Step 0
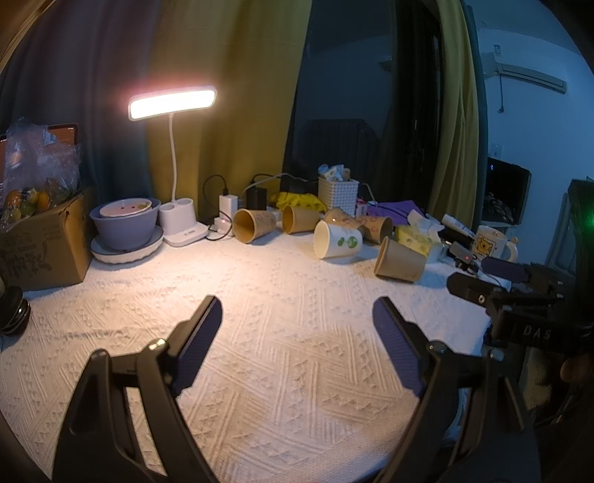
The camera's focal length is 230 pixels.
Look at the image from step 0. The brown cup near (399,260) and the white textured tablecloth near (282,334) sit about 23.2 cm from each other.
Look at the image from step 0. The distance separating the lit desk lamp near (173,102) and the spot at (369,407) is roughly 47.6 cm.
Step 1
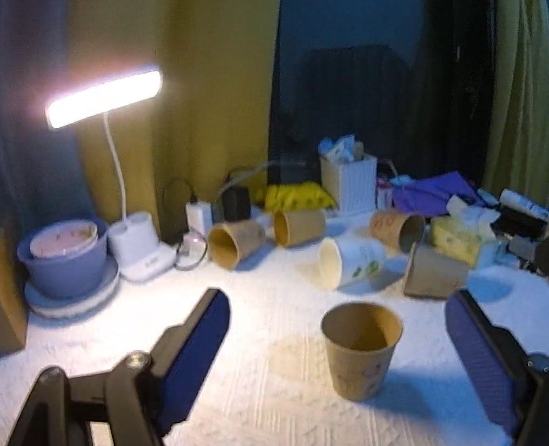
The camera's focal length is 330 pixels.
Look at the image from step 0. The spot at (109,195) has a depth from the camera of 39.5 cm.
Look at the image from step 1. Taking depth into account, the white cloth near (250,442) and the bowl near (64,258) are 32.5 cm apart.
